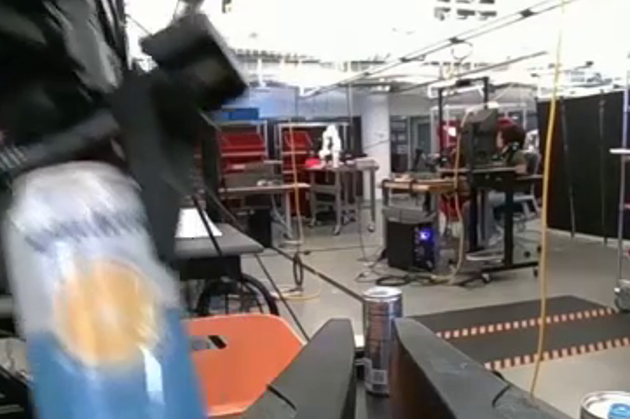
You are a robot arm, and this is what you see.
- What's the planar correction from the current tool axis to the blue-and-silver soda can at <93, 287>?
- 9.7 cm left, 3.6 cm down.
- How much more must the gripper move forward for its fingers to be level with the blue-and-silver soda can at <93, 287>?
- Approx. 10.7 cm.
